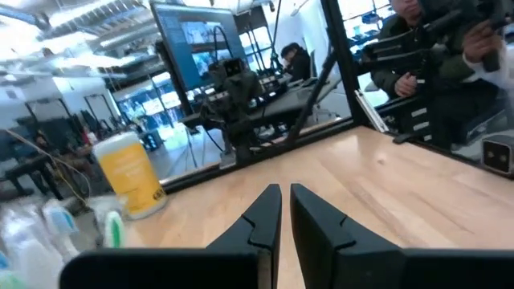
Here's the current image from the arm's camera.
Question: The toothbrush at (115, 228) right of the gripper?
Answer: No

Question: 10 cm forward along the gripper axis — would that still leave it short of the toothbrush at (115, 228)?
Answer: No

Question: Looking through the gripper camera, what's the vertical distance between the gripper's aim line and the toothbrush at (115, 228)? Report lengths in cm.
Answer: 7.2 cm down

